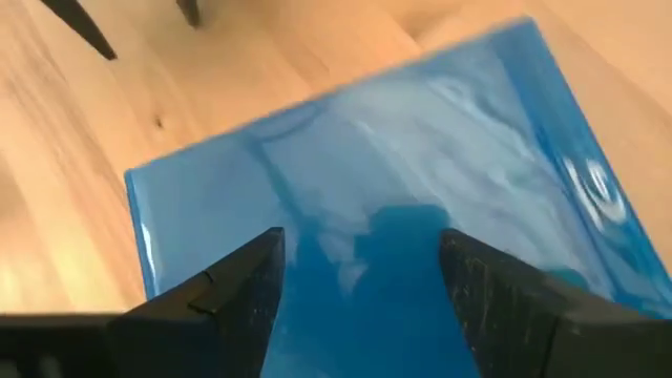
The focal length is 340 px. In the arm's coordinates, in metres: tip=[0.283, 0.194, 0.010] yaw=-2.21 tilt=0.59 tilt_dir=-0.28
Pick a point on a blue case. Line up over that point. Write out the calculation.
Blue case: pixel (347, 226)
Spot straight below the gripper: (376, 247)
Offset right in the picture ≈ -0.012 m
Offset up in the picture ≈ 0.007 m
Picture right, in the arm's axes = (cos(yaw), sin(yaw)) = (cos(-2.21), sin(-2.21)) = (-0.597, -0.803)
Picture up, in the arm's axes = (-sin(yaw), cos(yaw)) = (0.803, -0.597)
Move = offset right × picture right + offset up × picture up = -0.012 × (-0.597, -0.803) + 0.007 × (0.803, -0.597) = (0.013, 0.005) m
Goal = tip + move = (0.283, 0.194) + (0.013, 0.005) = (0.296, 0.199) m
Distance to move = √(0.013² + 0.005²) = 0.014 m
Lined up before moving (within 0.02 m)? 0.014 < 0.02, so yes
